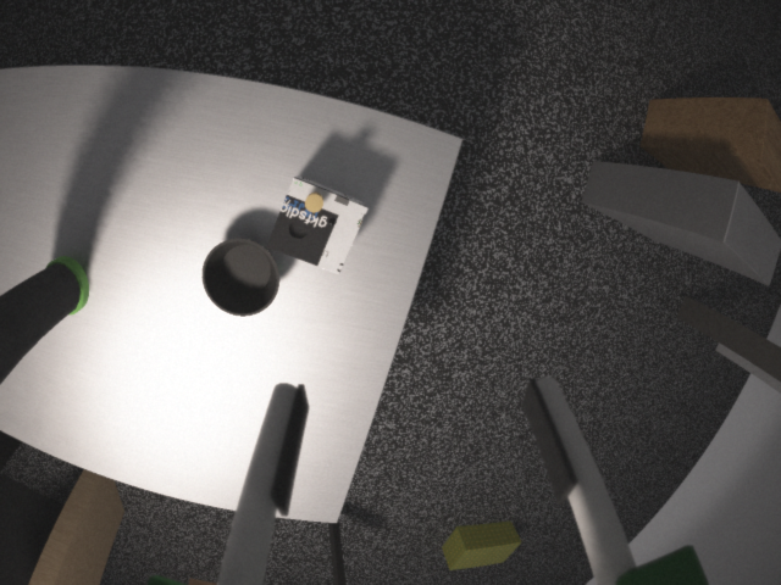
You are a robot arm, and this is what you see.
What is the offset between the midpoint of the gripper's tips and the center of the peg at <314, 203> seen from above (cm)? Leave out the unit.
4.3
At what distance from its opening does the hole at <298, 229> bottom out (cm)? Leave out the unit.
0.5
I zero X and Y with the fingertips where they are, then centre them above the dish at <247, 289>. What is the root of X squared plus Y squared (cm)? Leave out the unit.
14.8
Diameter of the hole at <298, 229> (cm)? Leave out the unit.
2.1
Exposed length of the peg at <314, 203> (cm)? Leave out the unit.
2.8
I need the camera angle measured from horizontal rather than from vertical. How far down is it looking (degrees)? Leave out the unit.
67
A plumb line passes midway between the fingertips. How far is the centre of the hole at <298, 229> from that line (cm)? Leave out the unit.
5.4
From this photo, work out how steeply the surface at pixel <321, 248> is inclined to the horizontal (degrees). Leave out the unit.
0
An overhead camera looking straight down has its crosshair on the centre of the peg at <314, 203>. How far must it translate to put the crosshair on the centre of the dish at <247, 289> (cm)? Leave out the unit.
13.5
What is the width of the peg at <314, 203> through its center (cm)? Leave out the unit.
1.9
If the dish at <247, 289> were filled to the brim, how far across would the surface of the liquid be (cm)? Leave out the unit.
9.3
